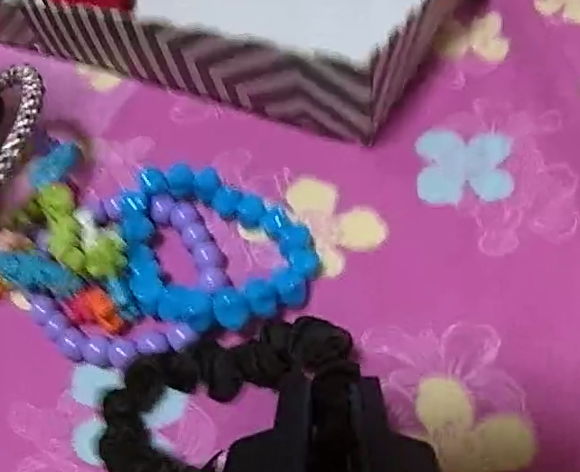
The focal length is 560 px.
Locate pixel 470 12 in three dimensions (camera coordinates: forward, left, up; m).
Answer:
(0.229, -0.081, 0.103)

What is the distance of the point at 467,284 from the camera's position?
0.155 meters

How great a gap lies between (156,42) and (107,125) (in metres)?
0.042

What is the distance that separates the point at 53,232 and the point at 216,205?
0.174 ft

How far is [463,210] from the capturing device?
0.169 metres

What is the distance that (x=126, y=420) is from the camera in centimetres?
13.9

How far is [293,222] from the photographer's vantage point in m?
0.167

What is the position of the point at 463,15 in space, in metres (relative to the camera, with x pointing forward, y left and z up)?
(0.228, -0.077, 0.100)

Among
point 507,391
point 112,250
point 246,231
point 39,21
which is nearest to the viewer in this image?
point 507,391

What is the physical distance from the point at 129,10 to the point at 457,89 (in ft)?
0.555

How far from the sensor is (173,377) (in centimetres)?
14.5

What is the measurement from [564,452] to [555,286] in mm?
50

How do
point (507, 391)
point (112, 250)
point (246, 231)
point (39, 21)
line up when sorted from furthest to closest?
point (39, 21) → point (246, 231) → point (112, 250) → point (507, 391)

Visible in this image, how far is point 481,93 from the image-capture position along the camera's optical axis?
0.198 m

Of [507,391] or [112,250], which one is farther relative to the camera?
[112,250]

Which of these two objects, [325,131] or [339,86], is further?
[325,131]

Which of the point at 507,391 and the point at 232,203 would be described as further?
the point at 232,203

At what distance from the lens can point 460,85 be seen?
0.203 meters

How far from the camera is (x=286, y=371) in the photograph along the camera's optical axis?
0.464 feet

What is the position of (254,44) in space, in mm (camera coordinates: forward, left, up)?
(171, 12, 61)

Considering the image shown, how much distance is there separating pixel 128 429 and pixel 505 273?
0.116 meters

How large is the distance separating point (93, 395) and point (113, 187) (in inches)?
3.12

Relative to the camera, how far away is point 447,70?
20.9 cm
